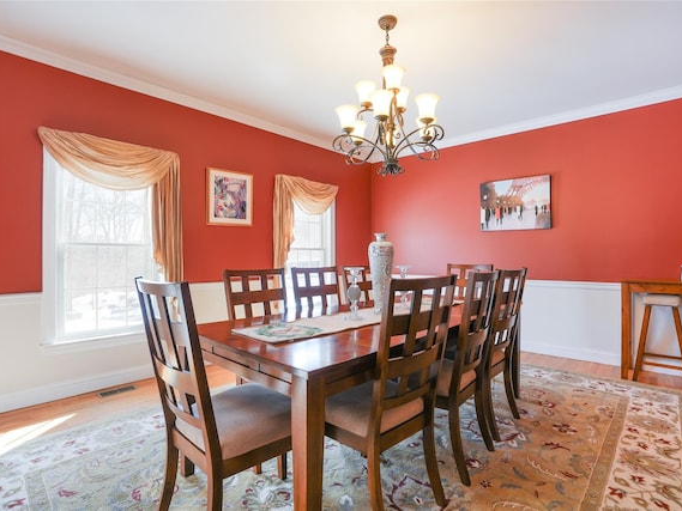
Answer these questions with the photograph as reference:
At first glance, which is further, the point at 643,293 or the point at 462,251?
the point at 462,251

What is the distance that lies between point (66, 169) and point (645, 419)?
15.1 feet

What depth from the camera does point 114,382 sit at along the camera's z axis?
3.12 metres

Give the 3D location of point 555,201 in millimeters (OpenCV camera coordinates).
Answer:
(2411, -606, 4054)

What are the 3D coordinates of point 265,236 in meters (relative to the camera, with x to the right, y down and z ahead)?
(-0.89, -0.23, 4.27)

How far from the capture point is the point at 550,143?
408cm

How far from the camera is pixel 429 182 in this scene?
5060 mm

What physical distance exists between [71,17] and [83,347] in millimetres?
2421

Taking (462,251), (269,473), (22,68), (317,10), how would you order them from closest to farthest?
(269,473) < (317,10) < (22,68) < (462,251)

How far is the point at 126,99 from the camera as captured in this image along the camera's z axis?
3213 millimetres

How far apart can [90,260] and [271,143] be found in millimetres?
2291

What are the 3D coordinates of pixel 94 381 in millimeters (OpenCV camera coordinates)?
(-2056, 1048, 3014)

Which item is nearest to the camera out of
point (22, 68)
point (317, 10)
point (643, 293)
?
point (317, 10)

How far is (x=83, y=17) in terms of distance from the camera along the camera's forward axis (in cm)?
236

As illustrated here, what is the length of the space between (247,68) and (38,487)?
3.06 metres

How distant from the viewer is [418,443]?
2.18m

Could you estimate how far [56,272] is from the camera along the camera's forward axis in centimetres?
288

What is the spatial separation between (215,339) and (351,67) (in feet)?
7.99

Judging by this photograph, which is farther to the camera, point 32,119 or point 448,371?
point 32,119

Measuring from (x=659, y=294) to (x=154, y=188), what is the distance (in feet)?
15.1

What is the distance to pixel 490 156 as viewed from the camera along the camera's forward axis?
4504mm

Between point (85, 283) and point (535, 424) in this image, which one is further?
point (85, 283)

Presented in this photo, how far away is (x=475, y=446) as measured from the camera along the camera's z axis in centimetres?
214
